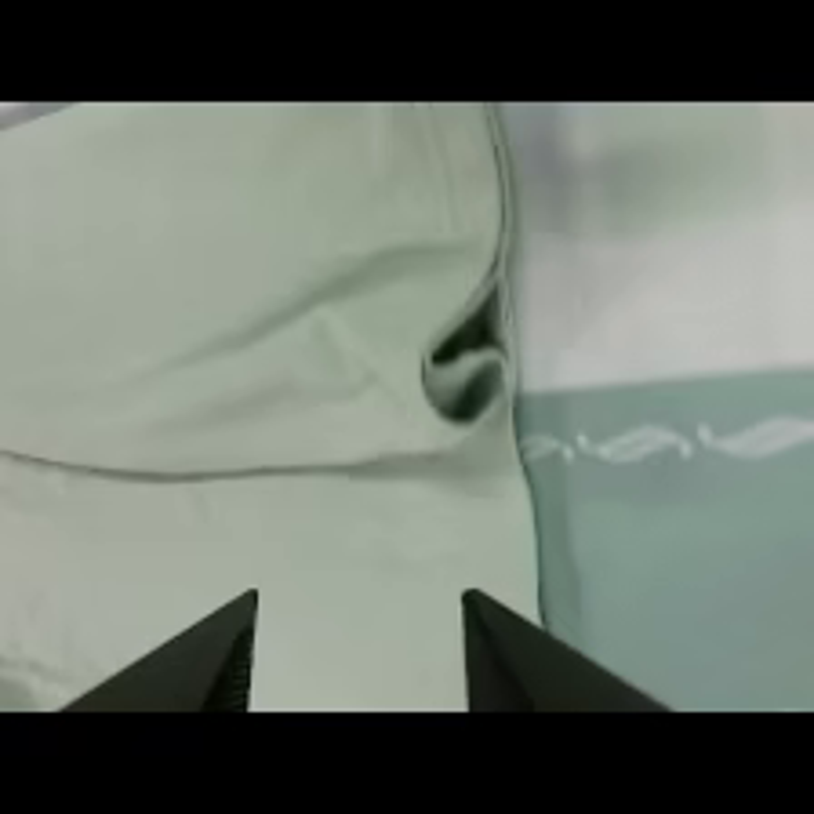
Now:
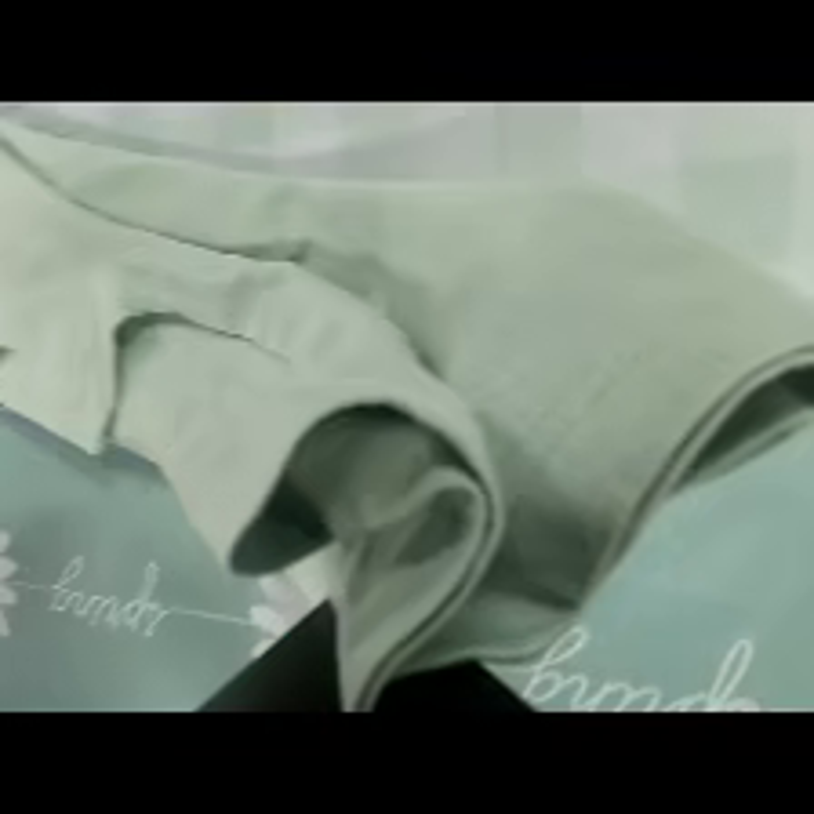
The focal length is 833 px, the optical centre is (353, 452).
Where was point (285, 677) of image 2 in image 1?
on the gripper
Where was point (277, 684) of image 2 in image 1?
on the gripper
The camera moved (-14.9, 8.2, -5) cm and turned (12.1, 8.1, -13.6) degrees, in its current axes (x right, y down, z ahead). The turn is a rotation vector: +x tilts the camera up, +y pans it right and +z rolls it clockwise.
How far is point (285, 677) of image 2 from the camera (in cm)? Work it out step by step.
Match in image 1: it moves with the camera, so can't triangulate
Depth ≈ 14.3 cm
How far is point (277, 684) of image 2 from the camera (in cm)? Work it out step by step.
Match in image 1: it moves with the camera, so can't triangulate
Depth ≈ 14.1 cm
